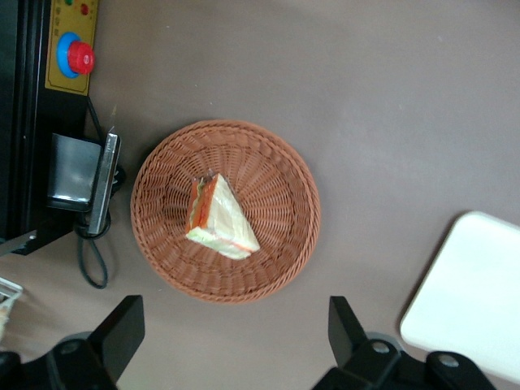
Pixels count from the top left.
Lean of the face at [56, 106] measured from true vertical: 2 deg
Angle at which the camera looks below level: 78 deg
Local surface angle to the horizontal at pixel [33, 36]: 23 deg
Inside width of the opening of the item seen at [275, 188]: 0.27 m
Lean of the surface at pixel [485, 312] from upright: 89 deg
